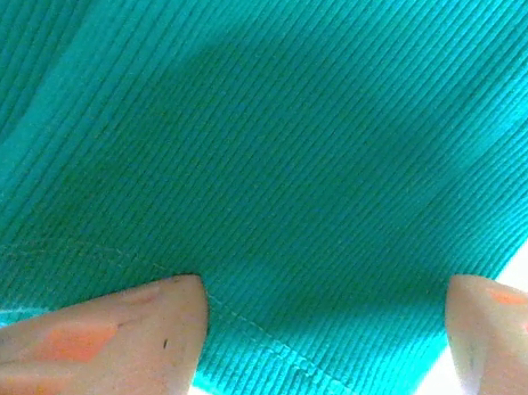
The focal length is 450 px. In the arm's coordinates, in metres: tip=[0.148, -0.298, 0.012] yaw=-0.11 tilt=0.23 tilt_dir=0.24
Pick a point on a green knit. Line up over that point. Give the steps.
Green knit: at (308, 83)
Where the gripper would land: (321, 296)
Offset right in the picture ≈ -0.002 m
Offset up in the picture ≈ 0.045 m
Picture right, in the arm's axes = (cos(yaw), sin(yaw)) = (cos(-0.11), sin(-0.11)) = (0.994, -0.110)
Picture up, in the arm's axes = (-sin(yaw), cos(yaw)) = (0.110, 0.994)
Move = offset right × picture right + offset up × picture up = -0.002 × (0.994, -0.110) + 0.045 × (0.110, 0.994) = (0.003, 0.045) m
Goal = tip + move = (0.148, -0.298) + (0.003, 0.045) = (0.151, -0.253) m
Length of the move = √(0.003² + 0.045²) = 0.045 m
Lined up before moving (within 0.02 m)? 0.045 ≥ 0.02, so no
